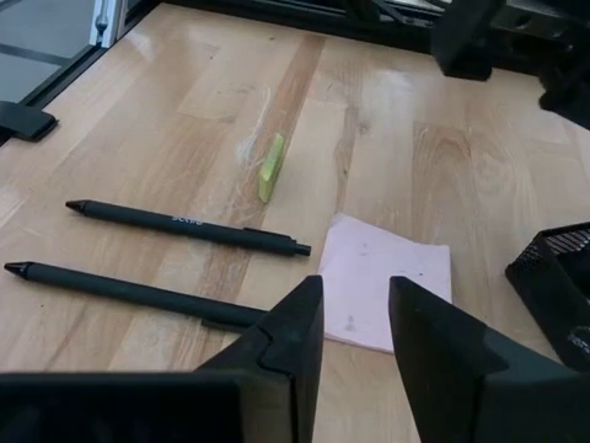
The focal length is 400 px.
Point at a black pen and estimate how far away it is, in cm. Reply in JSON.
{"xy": [247, 238], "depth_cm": 23.0}
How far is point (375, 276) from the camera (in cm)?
22.8
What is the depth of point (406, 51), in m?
0.41
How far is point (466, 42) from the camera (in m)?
0.14
